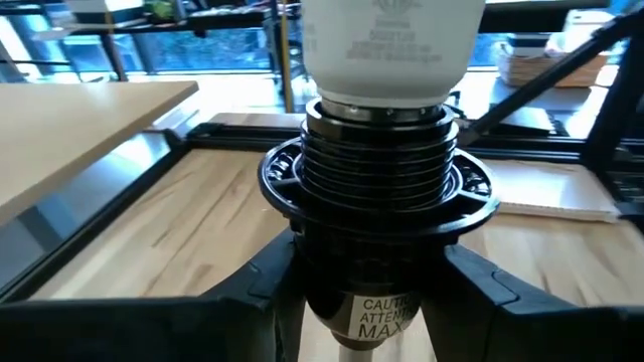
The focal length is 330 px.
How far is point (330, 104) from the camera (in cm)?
7.5
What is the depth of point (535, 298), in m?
0.061
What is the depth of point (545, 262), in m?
0.395
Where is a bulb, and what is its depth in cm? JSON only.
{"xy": [387, 46], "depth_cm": 6.5}
